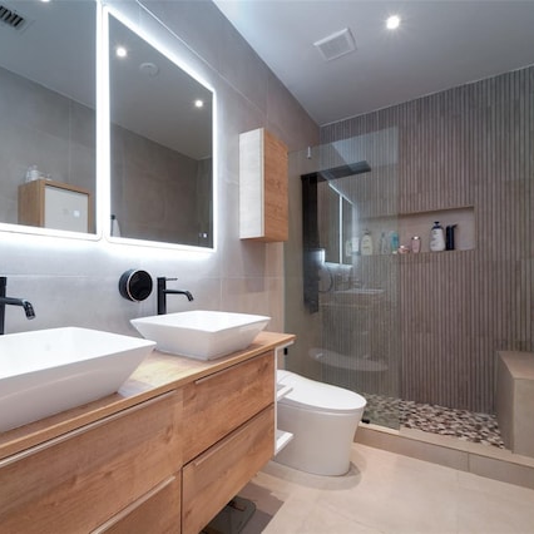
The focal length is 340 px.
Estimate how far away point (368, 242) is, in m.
2.438
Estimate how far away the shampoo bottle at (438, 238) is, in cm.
289.1
